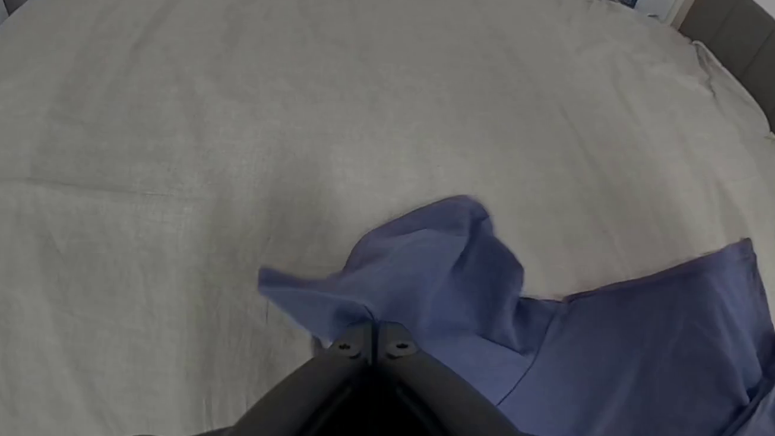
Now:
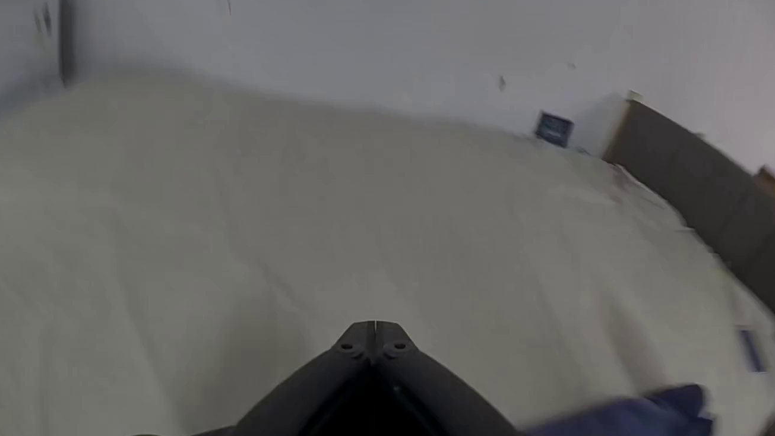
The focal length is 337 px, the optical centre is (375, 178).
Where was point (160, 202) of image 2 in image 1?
[97, 182]
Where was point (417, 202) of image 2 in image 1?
[515, 98]
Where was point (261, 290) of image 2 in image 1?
[292, 342]
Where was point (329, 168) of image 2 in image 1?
[369, 52]
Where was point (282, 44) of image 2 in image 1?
out of view
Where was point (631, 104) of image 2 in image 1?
out of view
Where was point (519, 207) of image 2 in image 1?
[629, 97]
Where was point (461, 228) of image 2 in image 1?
[581, 139]
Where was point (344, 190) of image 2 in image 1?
[401, 88]
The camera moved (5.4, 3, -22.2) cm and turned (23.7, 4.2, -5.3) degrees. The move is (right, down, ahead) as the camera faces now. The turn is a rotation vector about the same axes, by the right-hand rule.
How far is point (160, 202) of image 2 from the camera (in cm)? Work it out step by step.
Match in image 1: (97, 182)
Lens distortion: too large to triangulate
Estimated depth ≈ 39.9 cm
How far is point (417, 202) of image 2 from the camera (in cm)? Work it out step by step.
Match in image 1: (515, 98)
Lens distortion: too large to triangulate
Estimated depth ≈ 57.9 cm
